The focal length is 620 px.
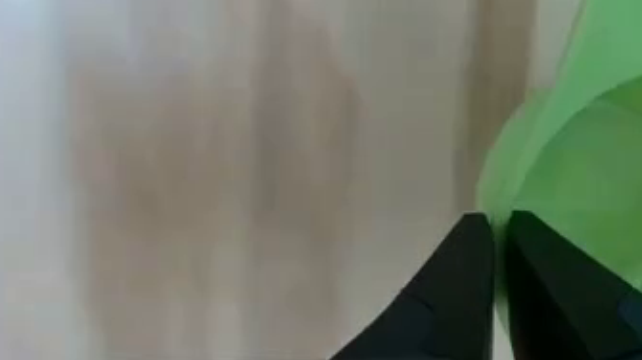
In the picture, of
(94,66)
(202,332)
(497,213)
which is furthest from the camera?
(202,332)

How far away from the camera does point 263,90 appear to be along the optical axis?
143 millimetres

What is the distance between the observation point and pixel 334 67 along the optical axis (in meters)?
0.142

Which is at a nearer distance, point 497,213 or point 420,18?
point 497,213

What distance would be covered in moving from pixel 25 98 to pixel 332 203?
6.8 centimetres

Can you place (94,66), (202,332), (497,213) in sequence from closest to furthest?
(497,213) → (94,66) → (202,332)

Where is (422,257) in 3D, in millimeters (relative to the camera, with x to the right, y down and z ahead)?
(26, 20, 158)

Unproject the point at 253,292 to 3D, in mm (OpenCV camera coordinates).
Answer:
(-15, 27, 157)

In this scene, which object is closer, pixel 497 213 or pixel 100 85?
pixel 497 213

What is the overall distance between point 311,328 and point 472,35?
8.3cm

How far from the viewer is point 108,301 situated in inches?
6.07

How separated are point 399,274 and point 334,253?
0.018 metres

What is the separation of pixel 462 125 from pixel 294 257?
52 mm

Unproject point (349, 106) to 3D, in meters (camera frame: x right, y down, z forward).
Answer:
(0.007, -0.017, 0.146)

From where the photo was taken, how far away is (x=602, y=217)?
126 millimetres

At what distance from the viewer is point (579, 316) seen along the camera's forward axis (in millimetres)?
65

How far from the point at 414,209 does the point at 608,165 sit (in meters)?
0.049

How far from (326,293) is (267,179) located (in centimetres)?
3.3

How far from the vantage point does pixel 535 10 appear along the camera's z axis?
0.466 feet

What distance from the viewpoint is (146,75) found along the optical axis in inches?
5.51

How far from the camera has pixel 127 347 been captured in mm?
158

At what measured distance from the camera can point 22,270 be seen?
0.150 meters

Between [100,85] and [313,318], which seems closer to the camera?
[100,85]
